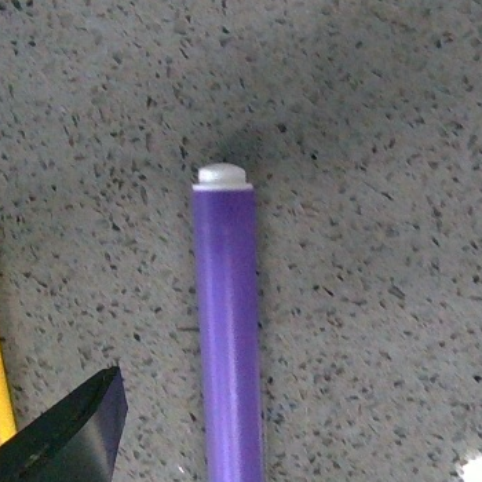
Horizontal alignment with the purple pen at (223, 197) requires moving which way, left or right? That's left.
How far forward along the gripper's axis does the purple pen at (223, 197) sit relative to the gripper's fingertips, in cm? The purple pen at (223, 197): 4.5 centimetres.
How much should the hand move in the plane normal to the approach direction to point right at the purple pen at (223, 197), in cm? Move the gripper 2.4 centimetres left and 2.0 centimetres up.
